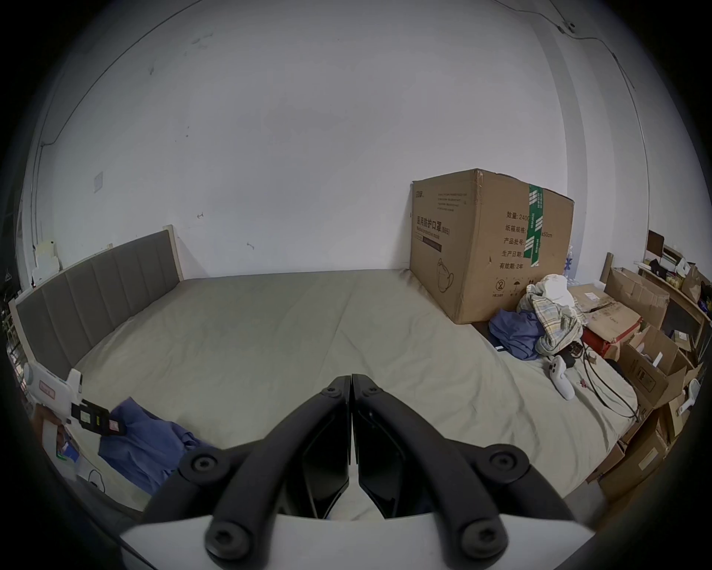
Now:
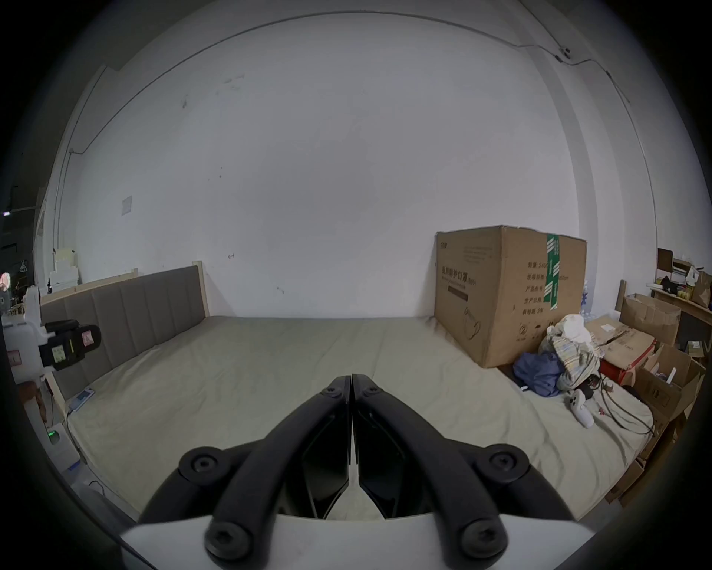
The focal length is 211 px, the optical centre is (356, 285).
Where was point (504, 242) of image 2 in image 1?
[479, 187]
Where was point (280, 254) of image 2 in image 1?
[248, 209]
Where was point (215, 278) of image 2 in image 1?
[186, 241]
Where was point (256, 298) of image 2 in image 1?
[227, 256]
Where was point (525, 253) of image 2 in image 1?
[503, 202]
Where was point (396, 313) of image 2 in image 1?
[370, 265]
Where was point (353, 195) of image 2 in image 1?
[323, 143]
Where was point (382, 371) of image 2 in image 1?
[347, 324]
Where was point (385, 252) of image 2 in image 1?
[357, 202]
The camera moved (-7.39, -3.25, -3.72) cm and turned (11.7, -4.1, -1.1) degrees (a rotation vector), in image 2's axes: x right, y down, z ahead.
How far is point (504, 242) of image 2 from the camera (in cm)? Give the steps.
Same point in image 1: (479, 187)
Lens distortion: too large to triangulate
Depth by eye ~ 54.6 cm
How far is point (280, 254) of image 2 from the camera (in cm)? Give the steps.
Same point in image 1: (248, 209)
Lens distortion: too large to triangulate
Depth by eye ~ 118.9 cm
